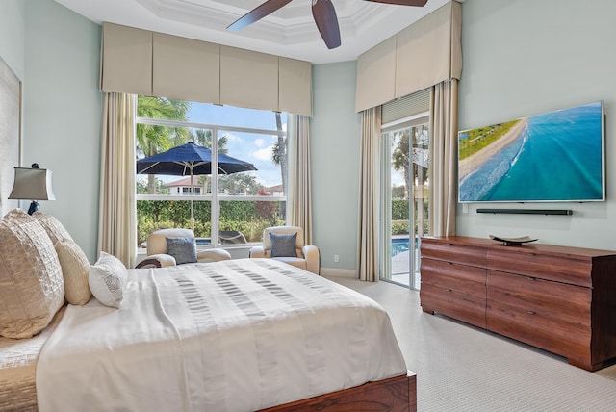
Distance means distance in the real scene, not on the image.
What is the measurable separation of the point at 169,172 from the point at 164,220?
67 centimetres

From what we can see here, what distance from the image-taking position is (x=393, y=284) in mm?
5160

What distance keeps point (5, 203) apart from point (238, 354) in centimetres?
267

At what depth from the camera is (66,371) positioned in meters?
1.24

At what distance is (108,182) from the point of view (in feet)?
14.7

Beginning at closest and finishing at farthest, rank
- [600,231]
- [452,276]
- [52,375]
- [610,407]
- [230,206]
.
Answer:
[52,375], [610,407], [600,231], [452,276], [230,206]

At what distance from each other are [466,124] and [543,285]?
6.44ft

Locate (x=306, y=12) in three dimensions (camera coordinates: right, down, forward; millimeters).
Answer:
(-18, -2443, 4625)

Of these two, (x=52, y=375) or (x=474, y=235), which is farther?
(x=474, y=235)

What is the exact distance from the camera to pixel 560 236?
122 inches

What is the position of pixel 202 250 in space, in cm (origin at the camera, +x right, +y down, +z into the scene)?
(-140, 59, 484)

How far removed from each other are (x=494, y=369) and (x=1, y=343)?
274 centimetres

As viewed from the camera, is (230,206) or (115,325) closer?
(115,325)

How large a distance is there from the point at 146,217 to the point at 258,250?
1.60 m

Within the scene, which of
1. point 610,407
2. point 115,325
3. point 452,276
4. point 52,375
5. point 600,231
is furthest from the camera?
point 452,276

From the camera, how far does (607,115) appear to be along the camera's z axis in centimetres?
281

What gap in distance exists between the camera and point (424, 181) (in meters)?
4.71

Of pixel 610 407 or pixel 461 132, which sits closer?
pixel 610 407

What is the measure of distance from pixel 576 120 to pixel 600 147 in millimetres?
286

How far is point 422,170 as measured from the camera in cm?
476

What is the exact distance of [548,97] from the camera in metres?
3.21

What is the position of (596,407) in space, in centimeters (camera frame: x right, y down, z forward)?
(161, 113, 204)

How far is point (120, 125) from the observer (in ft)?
15.0
